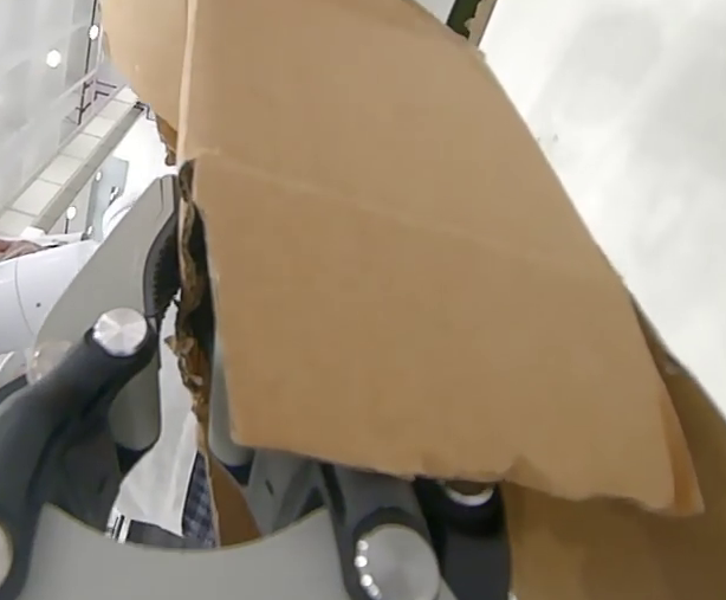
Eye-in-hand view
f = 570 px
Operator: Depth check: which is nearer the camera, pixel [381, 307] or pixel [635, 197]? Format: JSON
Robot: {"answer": "pixel [381, 307]"}
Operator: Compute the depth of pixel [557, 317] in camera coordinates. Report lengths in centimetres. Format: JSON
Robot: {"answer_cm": 9.4}
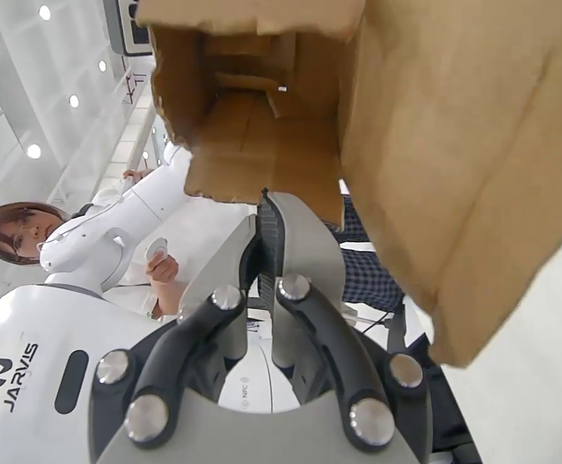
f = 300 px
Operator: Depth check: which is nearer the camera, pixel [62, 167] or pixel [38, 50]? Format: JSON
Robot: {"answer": "pixel [38, 50]"}
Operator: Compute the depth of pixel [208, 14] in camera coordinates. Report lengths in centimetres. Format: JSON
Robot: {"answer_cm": 8.5}
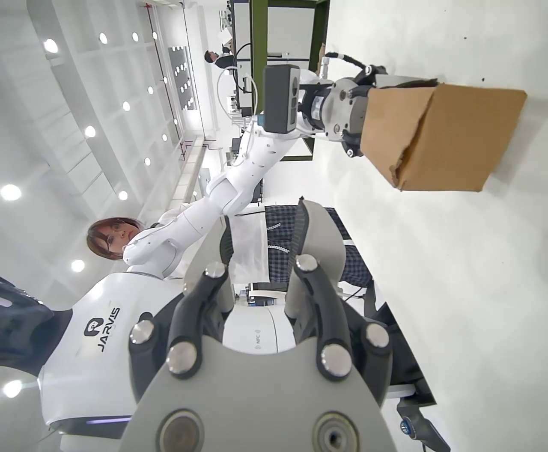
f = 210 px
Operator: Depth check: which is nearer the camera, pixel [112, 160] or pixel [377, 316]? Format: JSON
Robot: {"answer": "pixel [377, 316]"}
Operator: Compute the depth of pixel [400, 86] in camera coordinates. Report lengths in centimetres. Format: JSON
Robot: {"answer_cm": 18.0}
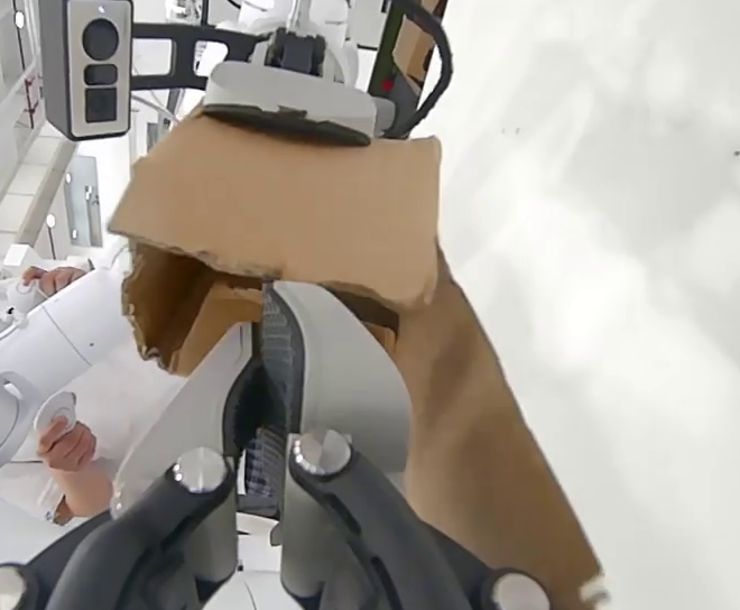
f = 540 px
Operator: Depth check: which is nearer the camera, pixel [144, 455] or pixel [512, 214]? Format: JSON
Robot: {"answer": "pixel [144, 455]"}
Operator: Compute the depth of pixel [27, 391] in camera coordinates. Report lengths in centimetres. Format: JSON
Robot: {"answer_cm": 51.0}
